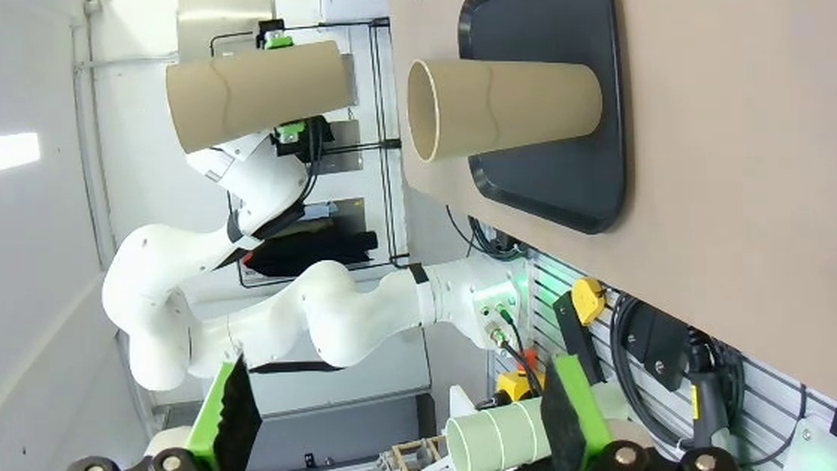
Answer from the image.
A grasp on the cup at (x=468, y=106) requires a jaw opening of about 2.8 inches.
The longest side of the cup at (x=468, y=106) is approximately 6.8 inches.
